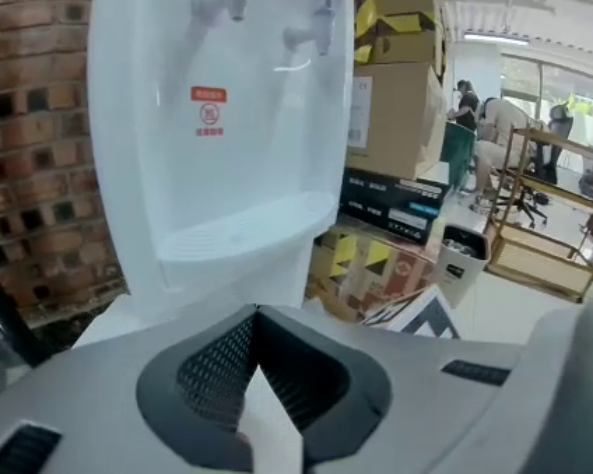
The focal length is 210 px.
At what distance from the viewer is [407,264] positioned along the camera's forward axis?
475 mm

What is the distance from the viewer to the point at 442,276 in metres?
0.70

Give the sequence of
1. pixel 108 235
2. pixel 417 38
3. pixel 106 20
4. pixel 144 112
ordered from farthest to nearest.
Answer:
pixel 108 235, pixel 417 38, pixel 144 112, pixel 106 20

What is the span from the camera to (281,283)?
392mm

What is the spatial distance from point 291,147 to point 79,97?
41.9cm

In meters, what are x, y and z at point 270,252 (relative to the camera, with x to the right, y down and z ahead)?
(-0.023, 0.014, 0.187)

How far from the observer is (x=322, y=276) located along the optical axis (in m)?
0.65

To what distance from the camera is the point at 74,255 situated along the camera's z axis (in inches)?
12.77

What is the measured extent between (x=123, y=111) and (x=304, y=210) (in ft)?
0.66

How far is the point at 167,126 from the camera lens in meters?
0.12

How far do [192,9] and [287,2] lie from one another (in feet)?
0.40

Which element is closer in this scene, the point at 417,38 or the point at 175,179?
the point at 175,179

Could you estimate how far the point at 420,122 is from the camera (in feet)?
1.10

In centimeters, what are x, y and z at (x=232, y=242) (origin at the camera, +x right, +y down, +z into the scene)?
(-5.4, 0.6, 17.5)

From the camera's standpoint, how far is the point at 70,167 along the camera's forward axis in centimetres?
25.4

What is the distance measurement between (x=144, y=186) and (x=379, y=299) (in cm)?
58.3

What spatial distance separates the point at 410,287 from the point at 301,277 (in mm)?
269

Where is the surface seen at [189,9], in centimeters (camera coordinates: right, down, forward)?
(-7.6, -17.2, 8.9)

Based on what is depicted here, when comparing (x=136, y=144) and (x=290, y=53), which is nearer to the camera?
(x=136, y=144)

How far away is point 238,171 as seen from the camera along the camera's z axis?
197 mm

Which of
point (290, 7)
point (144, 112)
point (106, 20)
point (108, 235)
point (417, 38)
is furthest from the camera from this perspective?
point (108, 235)

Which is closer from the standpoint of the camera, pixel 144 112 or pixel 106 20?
pixel 106 20

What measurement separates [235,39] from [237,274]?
222 millimetres
